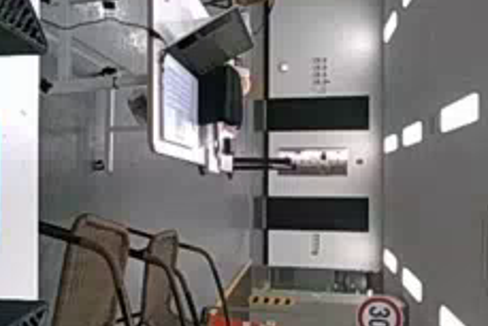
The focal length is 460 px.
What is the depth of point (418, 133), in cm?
688.3
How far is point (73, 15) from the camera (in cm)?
226.1
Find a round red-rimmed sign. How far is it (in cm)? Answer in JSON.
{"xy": [380, 314], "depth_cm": 464.8}
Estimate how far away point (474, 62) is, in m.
4.627
